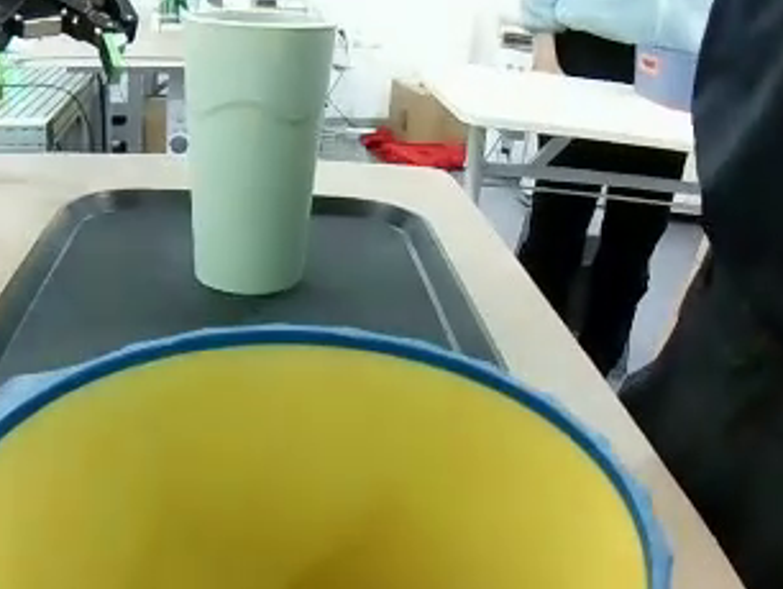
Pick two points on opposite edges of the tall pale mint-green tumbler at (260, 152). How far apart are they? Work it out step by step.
True size ≈ 7.1 cm
Edge pixels: (190, 152), (316, 152)
Apparent size = 316 − 190 = 126 px
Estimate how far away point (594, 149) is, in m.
1.577
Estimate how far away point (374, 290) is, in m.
0.553
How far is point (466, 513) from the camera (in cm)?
11.9
